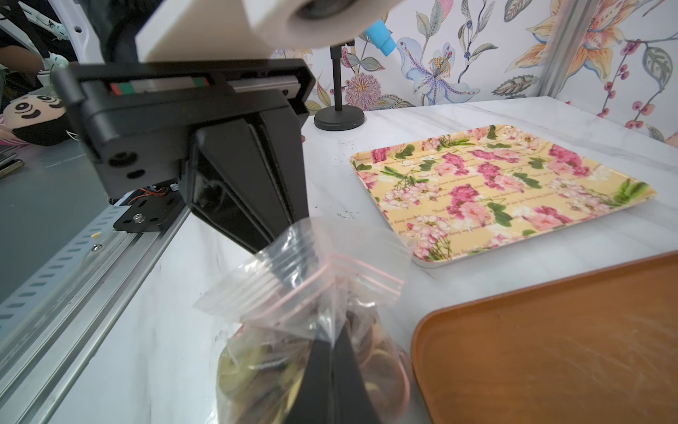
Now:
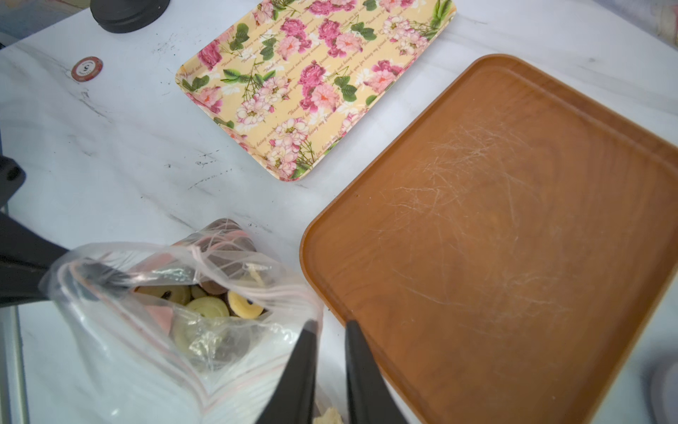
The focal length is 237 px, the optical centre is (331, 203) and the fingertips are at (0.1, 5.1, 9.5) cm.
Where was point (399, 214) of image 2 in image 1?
[565, 372]
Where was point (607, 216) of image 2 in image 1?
out of view
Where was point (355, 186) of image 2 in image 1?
[497, 303]
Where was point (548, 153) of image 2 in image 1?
out of view
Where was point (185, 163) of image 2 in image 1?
[328, 210]
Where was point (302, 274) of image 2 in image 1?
[409, 363]
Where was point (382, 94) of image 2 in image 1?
[543, 233]
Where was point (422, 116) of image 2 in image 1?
[603, 272]
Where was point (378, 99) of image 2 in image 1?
[536, 235]
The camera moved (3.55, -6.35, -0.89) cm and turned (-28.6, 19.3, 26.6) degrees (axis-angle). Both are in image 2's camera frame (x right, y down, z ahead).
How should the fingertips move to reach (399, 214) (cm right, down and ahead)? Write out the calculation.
In image 1: (565, 372)
Lens distortion: small, but non-square pixels can throw off triangulation
Depth ≈ 21.7 cm
Right of the camera = (x - centre x) × depth / focal length = (399 - 331) × 21.7 / 237 = 6.2 cm
Down from the camera = (y - centre y) × depth / focal length = (214 - 203) × 21.7 / 237 = 1.0 cm
Offset = (right, down, depth) - fingertips = (6.2, 1.0, 21.7) - (0.1, 5.1, 9.5) = (6.1, -4.1, 12.2) cm
Between the fingers? no
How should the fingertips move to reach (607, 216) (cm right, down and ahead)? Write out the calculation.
In image 1: out of view, so can't triangulate
Depth ≈ 20.3 cm
Right of the camera = (x - centre x) × depth / focal length = (607 - 331) × 20.3 / 237 = 23.6 cm
Down from the camera = (y - centre y) × depth / focal length = (216 - 203) × 20.3 / 237 = 1.1 cm
Offset = (right, down, depth) - fingertips = (23.6, 1.1, 20.3) - (0.1, 5.1, 9.5) = (23.5, -4.0, 10.8) cm
Between the fingers? no
